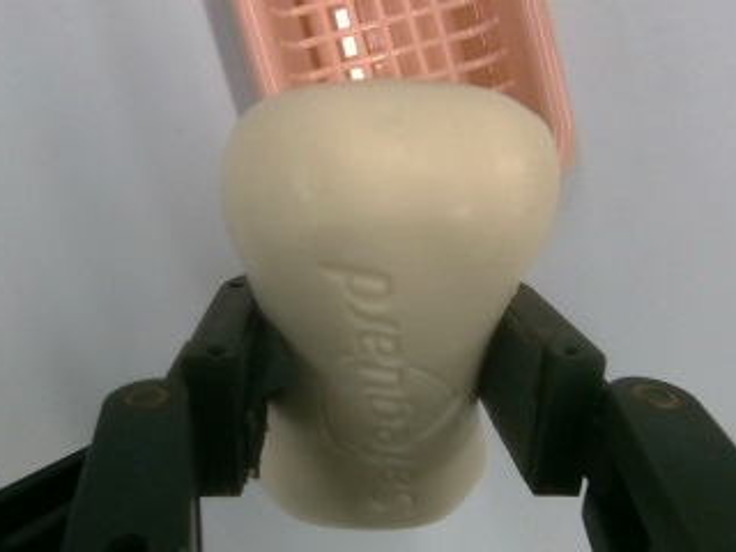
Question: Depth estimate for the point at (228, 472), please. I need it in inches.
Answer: About 2.9 inches.

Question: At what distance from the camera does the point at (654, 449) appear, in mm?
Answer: About 61 millimetres.

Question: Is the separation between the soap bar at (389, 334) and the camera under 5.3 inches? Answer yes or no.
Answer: Yes.

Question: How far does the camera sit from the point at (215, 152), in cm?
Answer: About 16.3 centimetres.

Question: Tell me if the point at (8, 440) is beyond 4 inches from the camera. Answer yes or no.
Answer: Yes.

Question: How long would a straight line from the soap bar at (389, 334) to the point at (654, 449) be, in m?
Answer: About 0.037 metres.

